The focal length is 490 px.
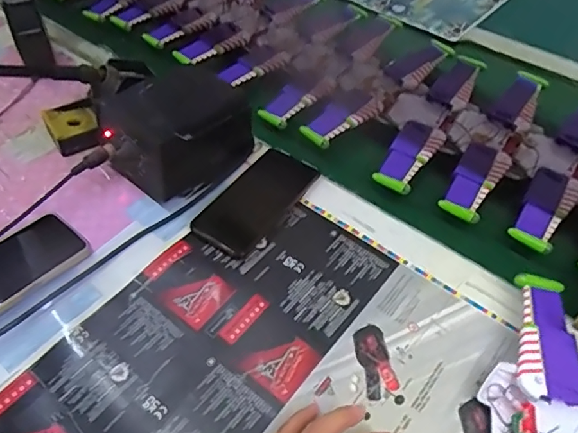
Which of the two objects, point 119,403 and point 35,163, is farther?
point 35,163

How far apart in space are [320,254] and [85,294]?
0.793 ft

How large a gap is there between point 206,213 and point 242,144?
10.9cm

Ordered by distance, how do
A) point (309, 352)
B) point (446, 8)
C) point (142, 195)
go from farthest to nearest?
point (446, 8), point (142, 195), point (309, 352)

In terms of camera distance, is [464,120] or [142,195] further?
[464,120]

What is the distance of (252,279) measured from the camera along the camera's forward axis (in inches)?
19.71

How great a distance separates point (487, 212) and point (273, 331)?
27.2 centimetres

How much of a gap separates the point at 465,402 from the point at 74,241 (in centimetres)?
40.5

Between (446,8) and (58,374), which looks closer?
(58,374)

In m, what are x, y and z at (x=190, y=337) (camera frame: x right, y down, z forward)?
(-0.094, 0.114, 0.458)

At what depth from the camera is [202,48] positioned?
730 millimetres

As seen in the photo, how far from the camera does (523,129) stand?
63.6cm

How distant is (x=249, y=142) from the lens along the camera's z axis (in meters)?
0.612

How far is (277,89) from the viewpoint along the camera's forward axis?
682mm

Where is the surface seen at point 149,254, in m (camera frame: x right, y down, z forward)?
(-0.147, 0.041, 0.511)

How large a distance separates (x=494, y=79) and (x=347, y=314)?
16.85 inches

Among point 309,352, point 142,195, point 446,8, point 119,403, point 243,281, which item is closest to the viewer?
point 119,403

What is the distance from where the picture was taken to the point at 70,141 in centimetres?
59.7

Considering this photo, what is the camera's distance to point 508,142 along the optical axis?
631mm

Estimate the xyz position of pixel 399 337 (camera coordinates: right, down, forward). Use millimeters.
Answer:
(104, 114, 471)

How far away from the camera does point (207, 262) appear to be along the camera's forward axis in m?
0.508

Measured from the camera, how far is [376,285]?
50.4 centimetres

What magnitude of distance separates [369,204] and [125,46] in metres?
0.460
